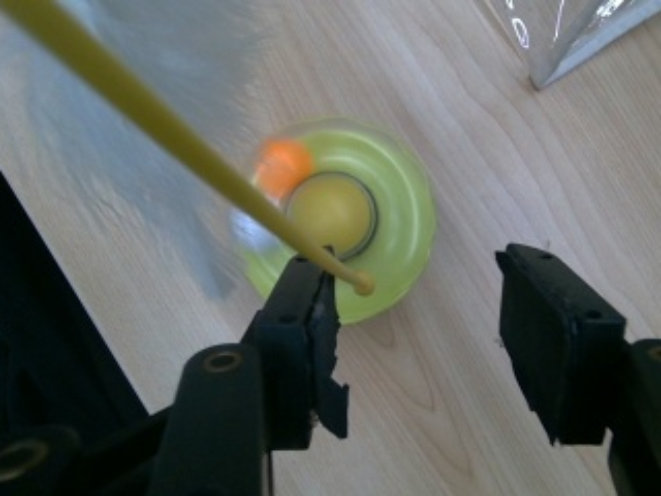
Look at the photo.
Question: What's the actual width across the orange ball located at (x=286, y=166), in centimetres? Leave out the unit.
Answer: 2.2

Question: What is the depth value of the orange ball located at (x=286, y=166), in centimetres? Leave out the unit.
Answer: 18.0

